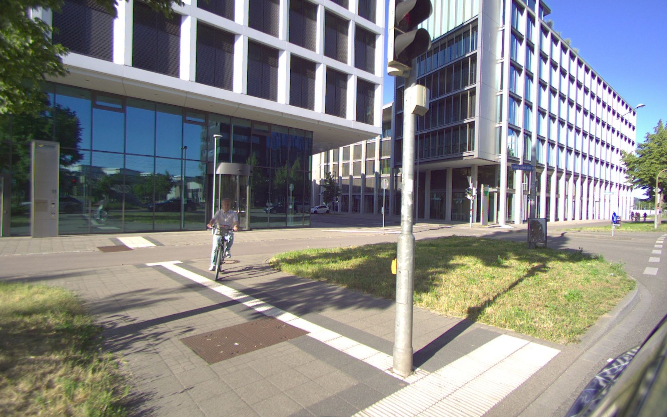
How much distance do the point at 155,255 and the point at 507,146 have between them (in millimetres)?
37123

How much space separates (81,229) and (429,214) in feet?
136

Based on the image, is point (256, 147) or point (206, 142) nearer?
point (206, 142)

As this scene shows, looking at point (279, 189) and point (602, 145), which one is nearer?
point (279, 189)

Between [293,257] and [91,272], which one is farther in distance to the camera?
[293,257]

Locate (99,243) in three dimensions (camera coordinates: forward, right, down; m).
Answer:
(12.44, -8.29, 1.35)

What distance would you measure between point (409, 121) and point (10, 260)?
11247 mm

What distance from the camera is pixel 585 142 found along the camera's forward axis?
5437 cm

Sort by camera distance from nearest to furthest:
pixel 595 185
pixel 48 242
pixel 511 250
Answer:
pixel 511 250
pixel 48 242
pixel 595 185

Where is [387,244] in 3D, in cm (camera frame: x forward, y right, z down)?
(1362, 232, 152)

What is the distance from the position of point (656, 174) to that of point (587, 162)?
70.8ft

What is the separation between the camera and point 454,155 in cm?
3868

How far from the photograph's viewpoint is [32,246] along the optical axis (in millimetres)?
11408

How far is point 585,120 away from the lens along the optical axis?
5440cm

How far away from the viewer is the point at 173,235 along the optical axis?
15285 millimetres

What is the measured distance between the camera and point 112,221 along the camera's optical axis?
53.1 feet

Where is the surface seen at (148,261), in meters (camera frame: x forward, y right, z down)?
(9.85, -5.17, 1.55)

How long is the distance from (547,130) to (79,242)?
50914mm

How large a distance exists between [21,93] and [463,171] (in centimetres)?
4601

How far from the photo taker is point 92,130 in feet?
51.1

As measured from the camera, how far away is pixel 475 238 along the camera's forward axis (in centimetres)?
1668

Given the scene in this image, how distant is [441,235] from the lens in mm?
19461

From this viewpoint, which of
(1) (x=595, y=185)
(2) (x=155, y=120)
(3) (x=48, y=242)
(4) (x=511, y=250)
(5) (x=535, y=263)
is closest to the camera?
(5) (x=535, y=263)
